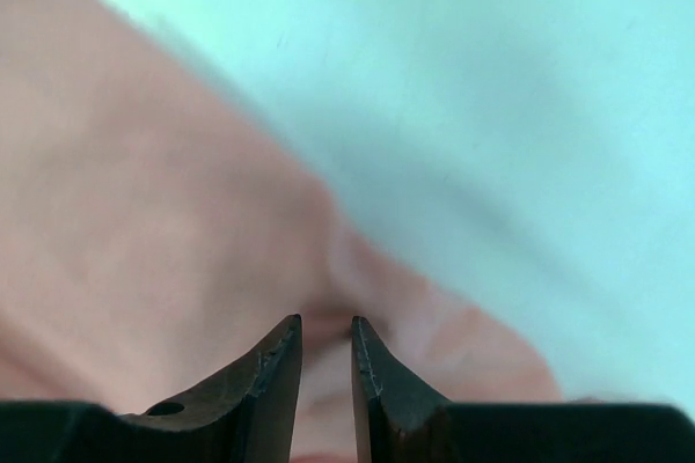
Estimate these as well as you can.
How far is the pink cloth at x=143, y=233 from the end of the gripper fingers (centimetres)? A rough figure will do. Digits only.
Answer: 6
